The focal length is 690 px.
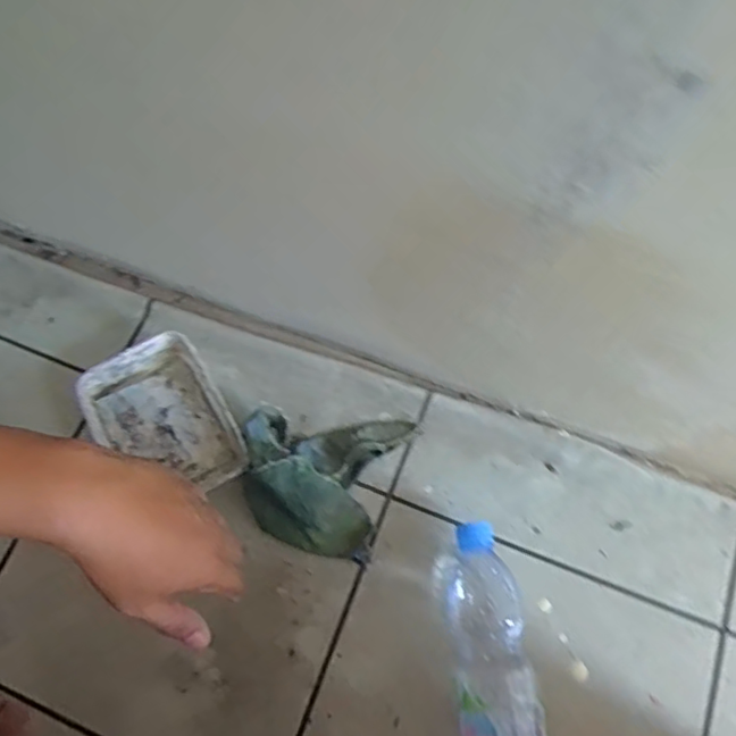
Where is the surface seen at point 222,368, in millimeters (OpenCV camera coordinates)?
(-157, 1, 738)

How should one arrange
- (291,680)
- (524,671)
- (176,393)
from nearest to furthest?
(524,671) → (291,680) → (176,393)

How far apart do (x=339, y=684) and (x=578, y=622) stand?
22.1 cm

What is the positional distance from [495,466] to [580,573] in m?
0.124

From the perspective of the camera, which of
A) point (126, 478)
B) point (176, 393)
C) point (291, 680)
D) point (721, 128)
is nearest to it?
point (721, 128)

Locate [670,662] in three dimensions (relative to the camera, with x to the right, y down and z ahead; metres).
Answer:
(0.265, 0.258, 0.599)

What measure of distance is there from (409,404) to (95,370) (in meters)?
0.324

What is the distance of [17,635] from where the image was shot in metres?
0.633

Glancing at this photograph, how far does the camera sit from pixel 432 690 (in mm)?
593

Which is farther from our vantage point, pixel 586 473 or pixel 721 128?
pixel 586 473

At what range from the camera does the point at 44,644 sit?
626 mm

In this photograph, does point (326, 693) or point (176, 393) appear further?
point (176, 393)

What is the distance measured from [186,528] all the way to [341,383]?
330 millimetres

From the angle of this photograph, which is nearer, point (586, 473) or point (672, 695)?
point (672, 695)

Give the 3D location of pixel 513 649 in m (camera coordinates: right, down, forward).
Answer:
(0.119, 0.230, 0.561)

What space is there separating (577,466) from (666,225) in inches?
13.20

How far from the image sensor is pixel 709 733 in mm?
576

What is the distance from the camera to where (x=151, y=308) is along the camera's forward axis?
2.527ft

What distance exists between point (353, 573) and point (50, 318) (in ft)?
1.460

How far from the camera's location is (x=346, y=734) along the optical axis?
589 millimetres

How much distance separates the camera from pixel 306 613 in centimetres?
63.3

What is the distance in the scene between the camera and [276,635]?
2.054 feet

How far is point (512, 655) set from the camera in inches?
21.92
